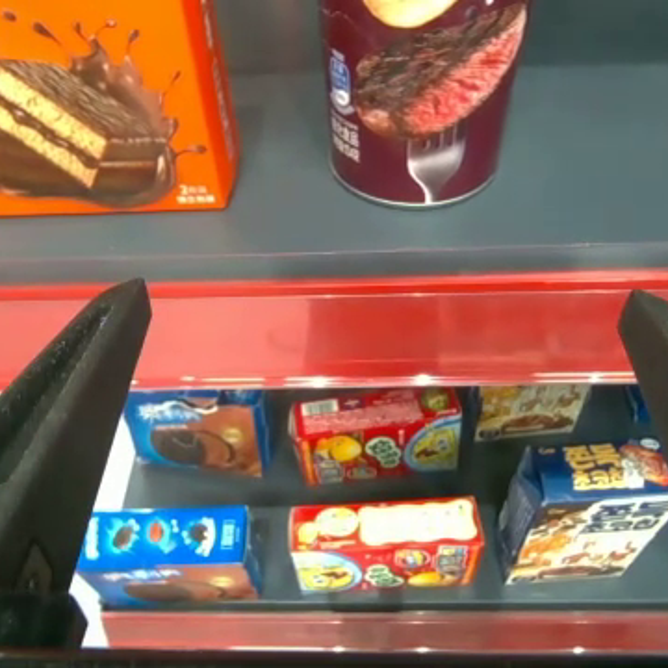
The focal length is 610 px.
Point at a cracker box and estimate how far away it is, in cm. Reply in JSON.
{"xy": [366, 546], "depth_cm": 46.9}
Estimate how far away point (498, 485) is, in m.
0.572
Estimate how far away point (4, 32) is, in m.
0.183
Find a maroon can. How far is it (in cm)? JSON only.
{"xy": [420, 52], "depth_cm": 18.4}
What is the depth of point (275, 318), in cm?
20.7
